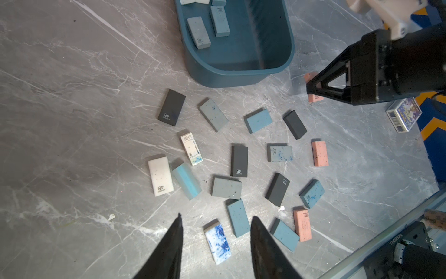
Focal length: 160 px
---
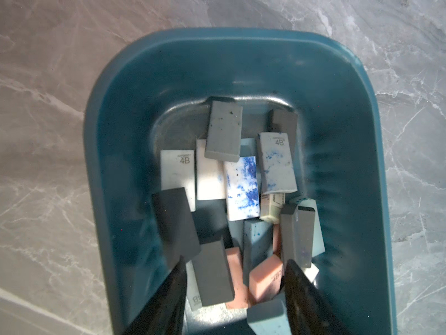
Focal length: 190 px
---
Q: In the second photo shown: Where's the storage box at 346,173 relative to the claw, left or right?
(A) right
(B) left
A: (A) right
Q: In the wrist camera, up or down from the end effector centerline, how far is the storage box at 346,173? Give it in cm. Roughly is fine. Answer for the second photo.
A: 2 cm up
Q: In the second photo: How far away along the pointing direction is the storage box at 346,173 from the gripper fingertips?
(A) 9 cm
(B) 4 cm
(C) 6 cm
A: (C) 6 cm
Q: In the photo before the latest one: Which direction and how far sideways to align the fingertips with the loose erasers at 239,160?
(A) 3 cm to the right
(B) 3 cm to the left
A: (A) 3 cm to the right
